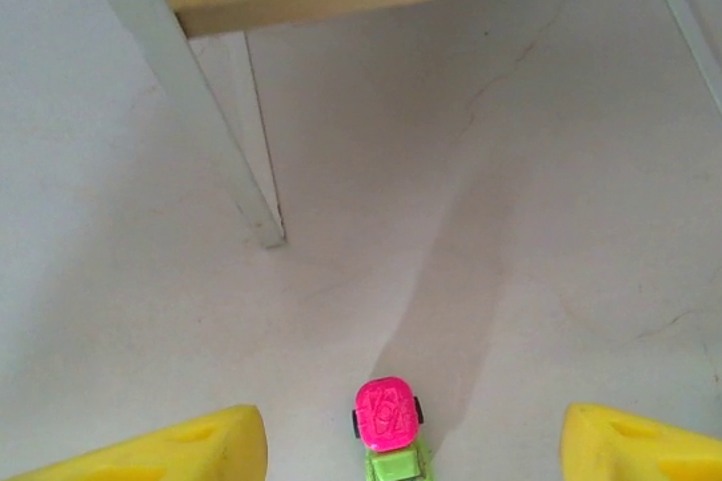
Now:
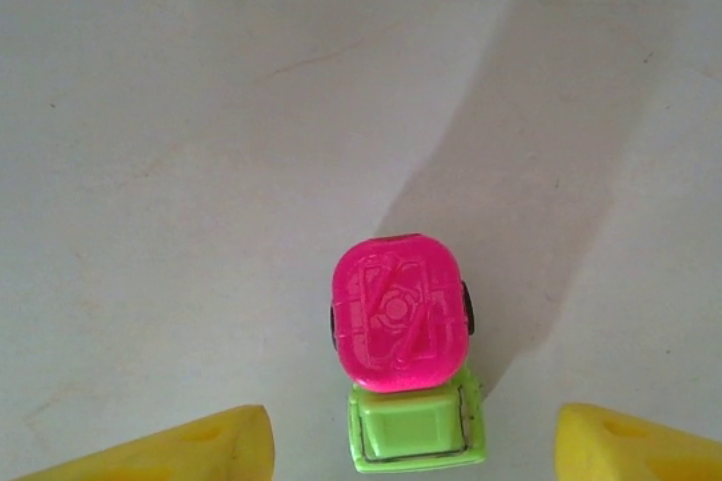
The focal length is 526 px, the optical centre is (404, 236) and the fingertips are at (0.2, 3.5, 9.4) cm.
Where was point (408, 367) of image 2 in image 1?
[392, 437]
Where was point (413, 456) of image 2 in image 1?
out of view
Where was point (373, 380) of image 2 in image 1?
[377, 444]
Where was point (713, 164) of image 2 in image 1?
[538, 323]
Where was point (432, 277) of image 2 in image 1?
[400, 396]
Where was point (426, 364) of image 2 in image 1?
[400, 435]
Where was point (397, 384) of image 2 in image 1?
[388, 446]
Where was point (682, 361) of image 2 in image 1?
[533, 428]
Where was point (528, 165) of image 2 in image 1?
[444, 333]
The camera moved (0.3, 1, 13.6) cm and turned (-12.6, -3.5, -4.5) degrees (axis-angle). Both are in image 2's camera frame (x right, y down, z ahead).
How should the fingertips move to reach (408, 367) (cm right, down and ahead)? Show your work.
Match in image 1: (392, 437)
Lens distortion: small
Without the rotation = (392, 437) rotated by (12.6, 3.5, 4.5) degrees = (414, 313)
Parallax in y = 313 − 367 = -54 px
Pixels from centre = 313 − 236 = 77 px
Depth = (focal length × move down − pixels from centre × move ahead) / parallax = (526 × 1 − 77 × 13.6) / (-54) = (526 − 1047.2) / (-54) = -521.2 / (-54) = 9.7 cm
Right of the camera = (x − centre x) × depth / focal length = (408 − 404) × 9.7 / 526 = 0.1 cm
Down from the camera = (y − centre y) × depth / focal length = (367 − 236) × 9.7 / 526 = 2.4 cm
From the fingertips = (right, down, depth) − fingertips = (0.1, 2.4, 9.7) − (0.2, 3.5, 9.4) = (-0.1, -1.1, 0.3) cm
Would closing now pinch that exact spot? maybe
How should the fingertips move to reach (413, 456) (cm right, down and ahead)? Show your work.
Match in image 1: out of view, so can't triangulate
Depth by eye ≈ 10.1 cm
Right of the camera = (x − centre x) × depth / focal length = (413 − 404) × 10.1 / 526 = 0.2 cm
Down from the camera = (y − centre y) × depth / focal length = (456 − 236) × 10.1 / 526 = 4.2 cm
From the fingertips = (right, down, depth) − fingertips = (0.2, 4.2, 10.1) − (0.2, 3.5, 9.4) = (0.0, 0.7, 0.7) cm
Would closing now pinch that exact spot? maybe
